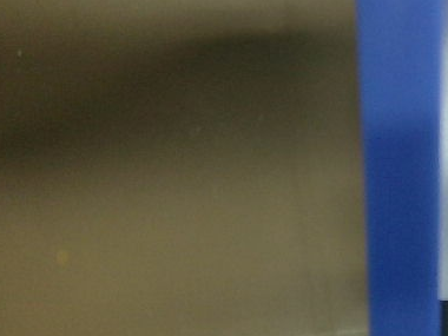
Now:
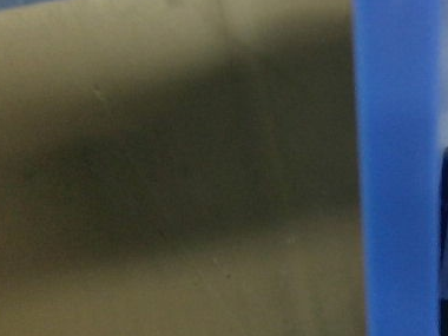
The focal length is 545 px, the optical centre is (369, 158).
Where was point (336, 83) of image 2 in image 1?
out of view
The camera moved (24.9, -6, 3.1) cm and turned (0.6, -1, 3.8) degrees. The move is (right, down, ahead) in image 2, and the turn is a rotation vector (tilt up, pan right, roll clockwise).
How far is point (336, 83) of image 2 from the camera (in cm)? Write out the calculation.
In image 1: out of view, so can't triangulate
Estimated depth: about 27.0 cm
